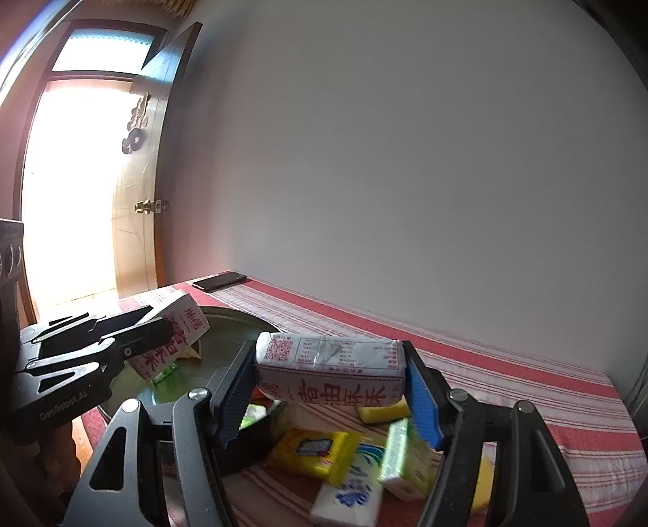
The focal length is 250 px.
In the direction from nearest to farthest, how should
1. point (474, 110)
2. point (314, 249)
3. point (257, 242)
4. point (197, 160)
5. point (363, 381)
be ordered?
1. point (363, 381)
2. point (474, 110)
3. point (314, 249)
4. point (257, 242)
5. point (197, 160)

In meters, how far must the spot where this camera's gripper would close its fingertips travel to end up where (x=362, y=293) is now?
0.431

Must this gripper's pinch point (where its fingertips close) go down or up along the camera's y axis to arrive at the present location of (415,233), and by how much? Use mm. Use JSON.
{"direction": "up", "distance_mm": 127}

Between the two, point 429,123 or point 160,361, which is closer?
point 160,361

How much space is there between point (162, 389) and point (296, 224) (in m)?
0.473

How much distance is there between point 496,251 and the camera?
1.283 ft

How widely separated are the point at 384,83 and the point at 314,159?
0.817ft

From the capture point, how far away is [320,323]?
482mm

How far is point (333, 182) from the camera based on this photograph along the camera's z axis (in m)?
0.529

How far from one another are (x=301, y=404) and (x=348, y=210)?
1.319 ft

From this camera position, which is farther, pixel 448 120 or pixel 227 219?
pixel 227 219

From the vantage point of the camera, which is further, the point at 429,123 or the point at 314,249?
the point at 314,249

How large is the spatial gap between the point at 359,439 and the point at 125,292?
152.6 cm

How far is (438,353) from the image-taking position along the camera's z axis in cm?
40.2

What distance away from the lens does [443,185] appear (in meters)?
0.417

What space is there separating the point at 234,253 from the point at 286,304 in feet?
0.998

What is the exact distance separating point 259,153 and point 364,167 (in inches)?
12.59

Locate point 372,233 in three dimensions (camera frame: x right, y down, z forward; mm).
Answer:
(98, -95, 512)

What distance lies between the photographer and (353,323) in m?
0.496

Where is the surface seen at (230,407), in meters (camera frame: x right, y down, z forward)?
(-0.032, 0.043, 0.071)

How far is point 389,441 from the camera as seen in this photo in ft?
0.594

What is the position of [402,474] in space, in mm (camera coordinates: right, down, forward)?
(58, 147, 139)

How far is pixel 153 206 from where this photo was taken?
766mm

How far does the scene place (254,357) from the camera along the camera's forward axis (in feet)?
0.323

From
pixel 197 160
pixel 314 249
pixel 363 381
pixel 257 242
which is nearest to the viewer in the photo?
pixel 363 381

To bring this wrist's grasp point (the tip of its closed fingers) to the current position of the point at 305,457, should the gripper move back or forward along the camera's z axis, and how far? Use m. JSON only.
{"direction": "forward", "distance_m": 0.038}

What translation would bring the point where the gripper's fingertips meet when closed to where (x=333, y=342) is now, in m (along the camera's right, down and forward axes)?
(0.002, -0.010, -0.028)
